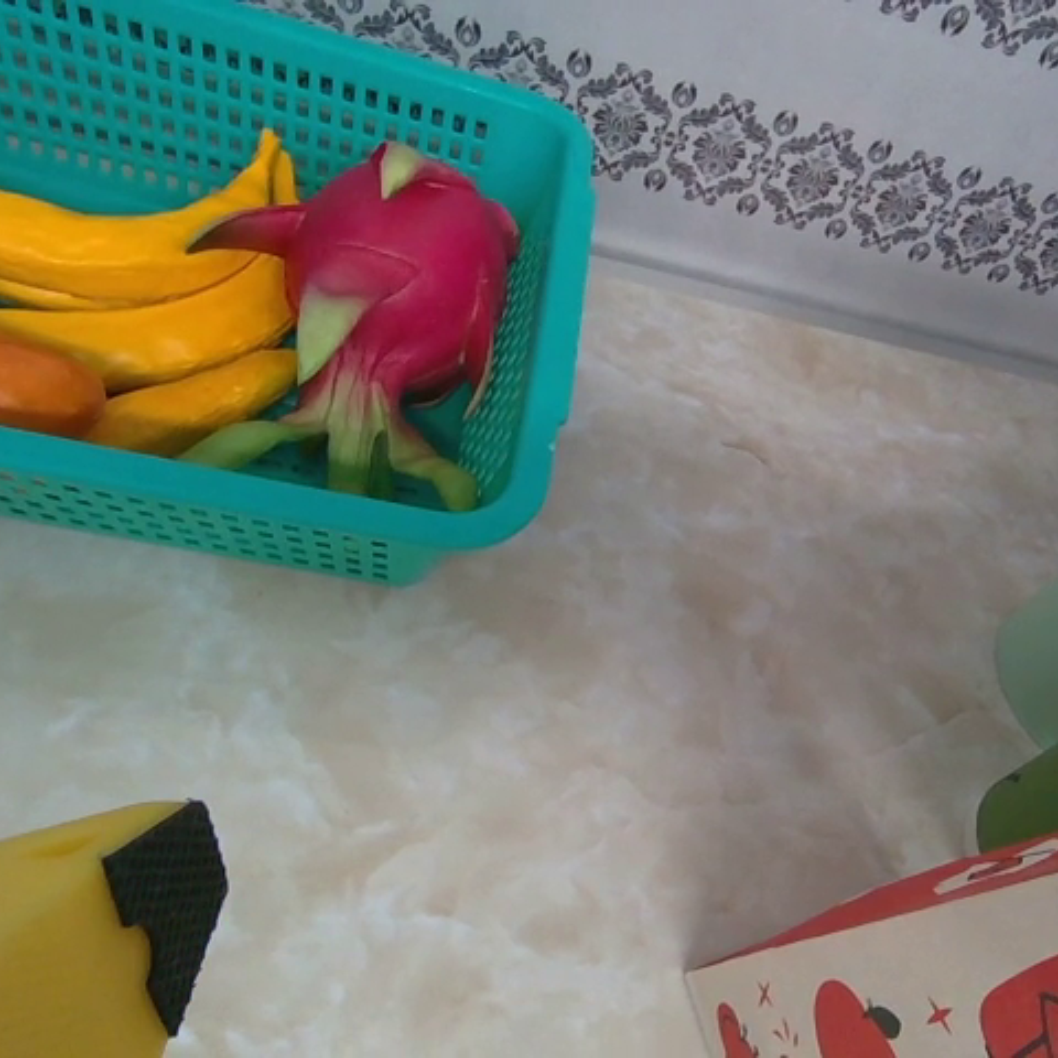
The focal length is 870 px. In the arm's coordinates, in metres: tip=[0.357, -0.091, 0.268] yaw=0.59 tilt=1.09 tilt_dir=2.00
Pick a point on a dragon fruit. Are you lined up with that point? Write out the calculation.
Dragon fruit: pixel (400, 254)
Spot straight below the gripper: (411, 1041)
Error right in the picture ≈ -0.057 m
Error up in the picture ≈ 0.267 m
Picture right, in the arm's axes = (cos(yaw), sin(yaw)) = (cos(0.59), sin(0.59)) = (0.831, 0.556)
Picture up, in the arm's axes = (-sin(yaw), cos(yaw)) = (-0.556, 0.831)
Move = error right × picture right + error up × picture up = -0.057 × (0.831, 0.556) + 0.267 × (-0.556, 0.831) = (-0.196, 0.190) m
Target = tip + move = (0.357, -0.091) + (-0.196, 0.190) = (0.161, 0.099) m
Distance to move = √((-0.196)² + 0.190²) = 0.273 m
Lined up (within 0.02 m)? 0.273 ≥ 0.02, so no
